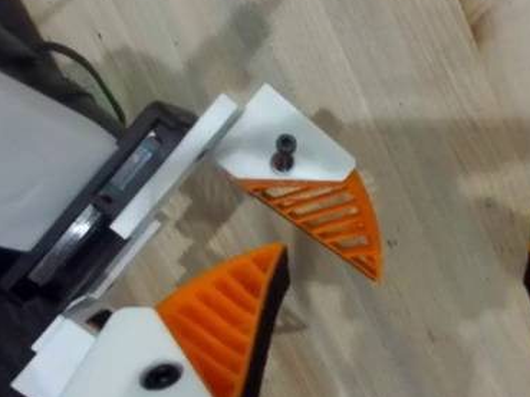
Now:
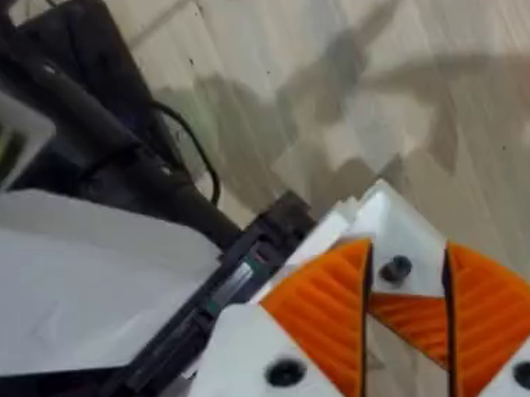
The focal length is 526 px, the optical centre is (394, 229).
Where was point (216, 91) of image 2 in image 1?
[125, 63]
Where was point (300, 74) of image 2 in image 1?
[207, 43]
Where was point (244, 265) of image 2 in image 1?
[141, 148]
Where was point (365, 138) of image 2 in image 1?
hidden
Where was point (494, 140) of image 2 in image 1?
[391, 97]
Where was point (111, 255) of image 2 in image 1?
[5, 104]
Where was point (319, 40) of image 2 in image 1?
[223, 11]
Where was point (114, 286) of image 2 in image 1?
[10, 145]
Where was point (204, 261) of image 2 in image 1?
[102, 146]
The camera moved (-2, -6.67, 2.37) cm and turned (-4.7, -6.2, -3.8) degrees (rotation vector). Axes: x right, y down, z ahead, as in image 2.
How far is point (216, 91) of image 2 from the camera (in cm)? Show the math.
Same point in image 1: (125, 63)
Lens distortion: small
With the camera's turn undone = (125, 63) rotated by (4.7, 6.2, 3.8) degrees = (199, 8)
Disparity in y = 8 - 91 = -83 px
Pixels from centre = 8 - 229 = -221 px
Depth = (focal length × move down - pixels from centre × move ahead) / disparity = (526 × (-6.67) - (-221) × 2.37) / (-83) = (-3508.42 - (-523.77)) / (-83) = -2984.65 / (-83) = 36.0 cm
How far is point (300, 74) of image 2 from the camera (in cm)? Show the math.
Same point in image 1: (207, 43)
Lens distortion: small
With the camera's turn undone = (207, 43) rotated by (4.7, 6.2, 3.8) degrees = (278, -11)
Disparity in y = -11 - 74 = -85 px
Pixels from centre = -11 - 229 = -240 px
Depth = (focal length × move down - pixels from centre × move ahead) / disparity = (526 × (-6.67) - (-240) × 2.37) / (-85) = (-3508.42 - (-568.8)) / (-85) = -2939.62 / (-85) = 34.6 cm
